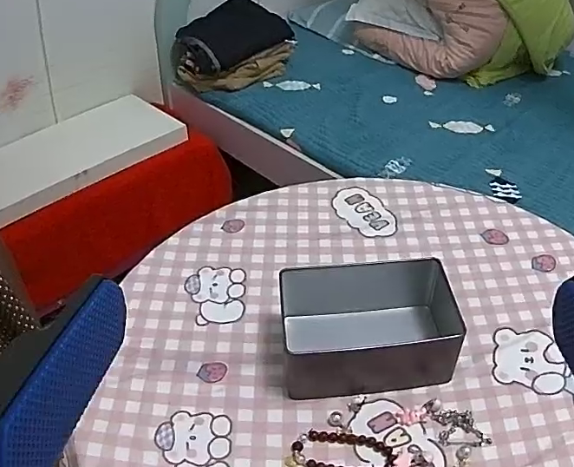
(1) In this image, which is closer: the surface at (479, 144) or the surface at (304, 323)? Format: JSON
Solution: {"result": "surface at (304, 323)"}
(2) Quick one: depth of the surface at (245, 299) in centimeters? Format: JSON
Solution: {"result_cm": 53}
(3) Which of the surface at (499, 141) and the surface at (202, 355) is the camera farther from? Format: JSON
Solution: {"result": "surface at (499, 141)"}
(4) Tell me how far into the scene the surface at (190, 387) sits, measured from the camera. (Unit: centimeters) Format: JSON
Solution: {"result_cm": 45}
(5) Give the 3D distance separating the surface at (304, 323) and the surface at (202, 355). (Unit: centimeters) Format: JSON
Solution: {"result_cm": 10}
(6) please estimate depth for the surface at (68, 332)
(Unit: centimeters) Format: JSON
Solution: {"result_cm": 9}
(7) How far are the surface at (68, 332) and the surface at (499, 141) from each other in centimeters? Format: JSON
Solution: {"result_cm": 132}
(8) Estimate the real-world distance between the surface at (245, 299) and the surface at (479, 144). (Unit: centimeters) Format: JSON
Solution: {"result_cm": 93}
